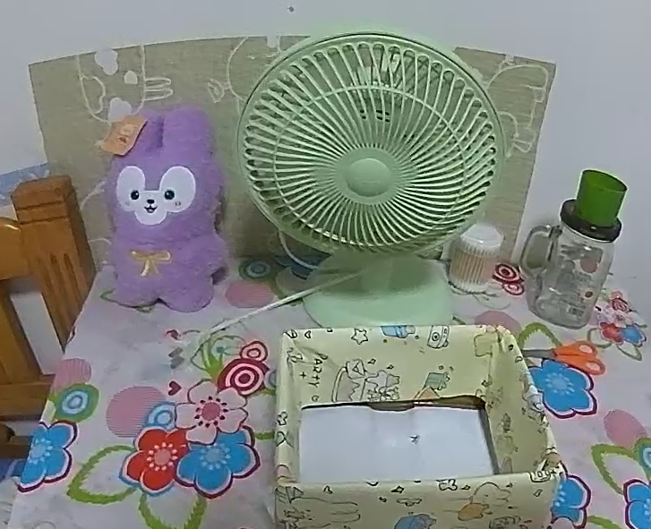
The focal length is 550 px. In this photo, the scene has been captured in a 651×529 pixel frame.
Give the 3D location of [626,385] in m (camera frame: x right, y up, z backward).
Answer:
(0.339, -0.118, -0.543)

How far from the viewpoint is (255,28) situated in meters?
0.560

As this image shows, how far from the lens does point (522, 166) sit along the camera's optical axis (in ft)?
2.186

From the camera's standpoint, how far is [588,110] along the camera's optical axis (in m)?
0.625

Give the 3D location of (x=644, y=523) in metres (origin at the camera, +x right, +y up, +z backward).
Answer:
(0.292, -0.214, -0.394)

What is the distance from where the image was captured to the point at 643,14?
0.549 metres

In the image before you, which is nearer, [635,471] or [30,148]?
[635,471]

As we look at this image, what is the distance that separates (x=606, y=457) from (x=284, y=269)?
1.426ft

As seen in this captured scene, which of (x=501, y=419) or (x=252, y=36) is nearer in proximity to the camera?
(x=501, y=419)

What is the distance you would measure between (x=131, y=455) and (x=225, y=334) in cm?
17.8

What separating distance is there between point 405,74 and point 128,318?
0.410 metres

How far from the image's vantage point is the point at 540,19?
0.562 m

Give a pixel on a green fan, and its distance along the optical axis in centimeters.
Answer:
[369, 180], 42.8 centimeters

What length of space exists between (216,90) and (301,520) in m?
0.462

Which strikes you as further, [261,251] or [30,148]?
[261,251]

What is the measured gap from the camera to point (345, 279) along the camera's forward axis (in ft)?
2.077

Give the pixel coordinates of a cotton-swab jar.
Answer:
(474,256)

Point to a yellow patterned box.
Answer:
(409,511)

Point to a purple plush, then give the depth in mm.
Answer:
(163, 211), 571 mm

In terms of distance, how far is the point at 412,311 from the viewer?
60.3 centimetres

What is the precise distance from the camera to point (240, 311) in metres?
0.619
